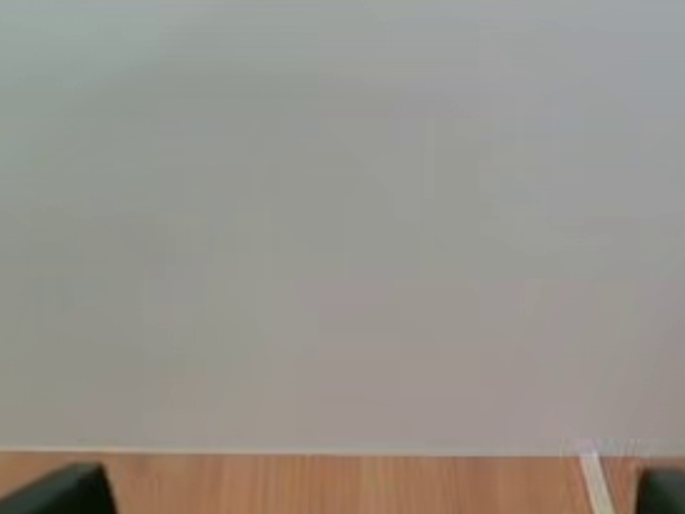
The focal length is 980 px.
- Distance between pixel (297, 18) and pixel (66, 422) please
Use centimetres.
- 28.2 centimeters
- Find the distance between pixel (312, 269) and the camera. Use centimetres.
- 55.4 centimeters
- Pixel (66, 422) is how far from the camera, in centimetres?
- 60.6 centimeters
